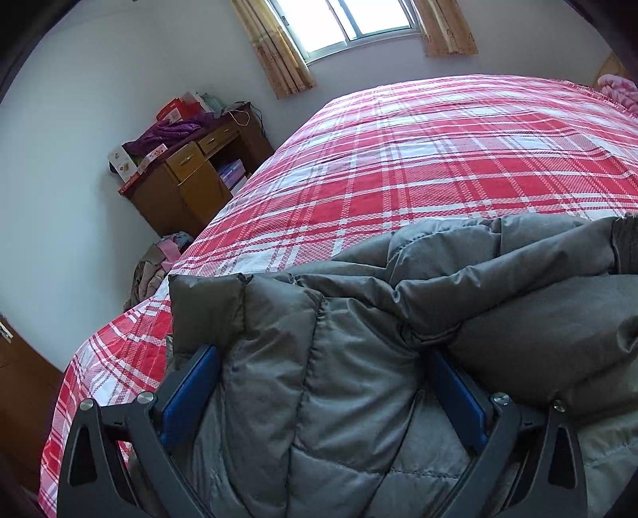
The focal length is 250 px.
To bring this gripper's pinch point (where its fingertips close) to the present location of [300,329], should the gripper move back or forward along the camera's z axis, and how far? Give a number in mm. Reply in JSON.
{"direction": "back", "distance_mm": 42}

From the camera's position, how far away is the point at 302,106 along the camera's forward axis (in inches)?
64.86

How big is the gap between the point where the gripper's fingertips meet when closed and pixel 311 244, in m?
0.09

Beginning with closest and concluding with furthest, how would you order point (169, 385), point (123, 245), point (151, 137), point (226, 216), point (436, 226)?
point (169, 385), point (436, 226), point (226, 216), point (151, 137), point (123, 245)

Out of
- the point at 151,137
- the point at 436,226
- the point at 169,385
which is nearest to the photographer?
the point at 169,385

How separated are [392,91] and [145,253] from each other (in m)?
1.60

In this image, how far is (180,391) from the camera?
0.07 m

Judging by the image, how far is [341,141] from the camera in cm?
35.6

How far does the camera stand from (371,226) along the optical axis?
183mm

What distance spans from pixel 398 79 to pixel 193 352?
2.00 meters

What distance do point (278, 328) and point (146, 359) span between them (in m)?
0.19

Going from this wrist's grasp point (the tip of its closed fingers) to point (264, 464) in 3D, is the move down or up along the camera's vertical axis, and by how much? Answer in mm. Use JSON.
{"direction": "down", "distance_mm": 28}

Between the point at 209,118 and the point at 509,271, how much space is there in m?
1.77

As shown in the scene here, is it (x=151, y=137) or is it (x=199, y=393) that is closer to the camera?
(x=199, y=393)

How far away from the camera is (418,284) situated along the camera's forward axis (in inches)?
3.40

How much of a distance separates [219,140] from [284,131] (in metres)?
0.66

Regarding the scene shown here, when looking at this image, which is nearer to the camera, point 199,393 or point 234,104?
point 199,393

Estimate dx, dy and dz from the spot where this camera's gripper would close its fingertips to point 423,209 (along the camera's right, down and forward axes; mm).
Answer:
(81, -87, 46)

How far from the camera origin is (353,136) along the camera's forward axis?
0.36m

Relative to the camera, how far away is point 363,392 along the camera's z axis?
77mm

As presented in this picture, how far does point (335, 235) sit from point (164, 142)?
1.49 metres

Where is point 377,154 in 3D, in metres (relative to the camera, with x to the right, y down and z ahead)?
(0.069, -0.149, 0.268)

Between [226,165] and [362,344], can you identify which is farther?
[226,165]

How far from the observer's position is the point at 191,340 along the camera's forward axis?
0.09m

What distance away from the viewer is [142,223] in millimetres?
1377

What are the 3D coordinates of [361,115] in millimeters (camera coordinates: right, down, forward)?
(95, -372, 478)

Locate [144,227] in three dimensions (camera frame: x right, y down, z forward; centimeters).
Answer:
(-124.2, -34.3, 139.5)
